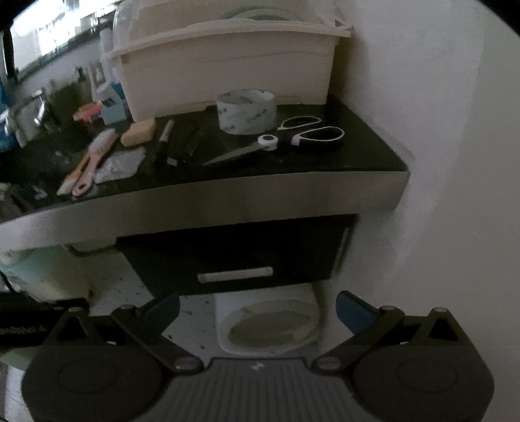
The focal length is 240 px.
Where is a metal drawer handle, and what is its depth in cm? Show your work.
Position in the image: (264, 271)
Opposite edges: (197, 278), (273, 271)
Span in pixels = sqrt((273 - 197)^2 + (278 - 271)^2) = 76 px
Physical span ≈ 14.2 cm
Depth = focal length * physical span / span in pixels = 240 * 14.2 / 76 = 44.8 cm
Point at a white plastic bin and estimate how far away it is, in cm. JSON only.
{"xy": [201, 56], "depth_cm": 29.4}
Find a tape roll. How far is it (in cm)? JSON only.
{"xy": [246, 112], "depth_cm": 27.8}
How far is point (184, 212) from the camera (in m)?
0.27
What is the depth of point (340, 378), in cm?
5.0
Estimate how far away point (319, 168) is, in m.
0.25
